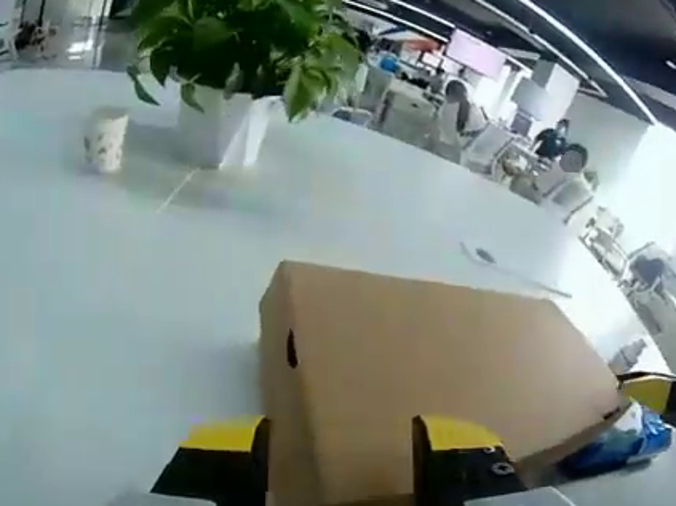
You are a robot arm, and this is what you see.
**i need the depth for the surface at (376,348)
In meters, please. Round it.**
0.17

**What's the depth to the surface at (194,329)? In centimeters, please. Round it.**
25

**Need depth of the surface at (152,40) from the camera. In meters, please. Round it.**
0.31

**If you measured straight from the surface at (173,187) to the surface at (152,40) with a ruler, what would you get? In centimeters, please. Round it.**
20

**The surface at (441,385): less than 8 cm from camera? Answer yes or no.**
No.

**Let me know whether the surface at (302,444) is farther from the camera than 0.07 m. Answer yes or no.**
Yes.

